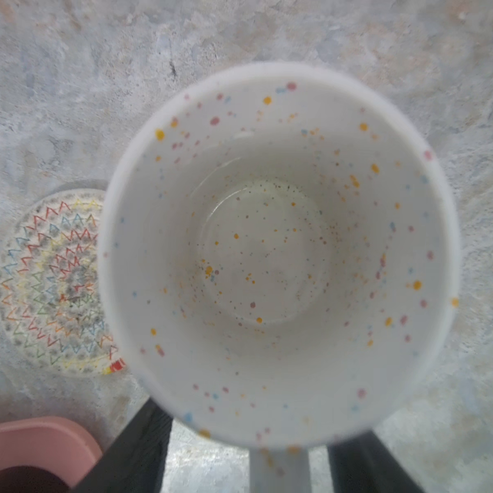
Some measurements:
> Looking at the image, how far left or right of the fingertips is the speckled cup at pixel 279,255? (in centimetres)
1.4 cm right
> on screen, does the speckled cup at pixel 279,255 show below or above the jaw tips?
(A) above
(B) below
A
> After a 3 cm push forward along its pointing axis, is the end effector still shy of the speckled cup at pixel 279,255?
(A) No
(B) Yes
B
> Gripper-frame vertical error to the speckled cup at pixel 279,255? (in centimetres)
1.4 cm up
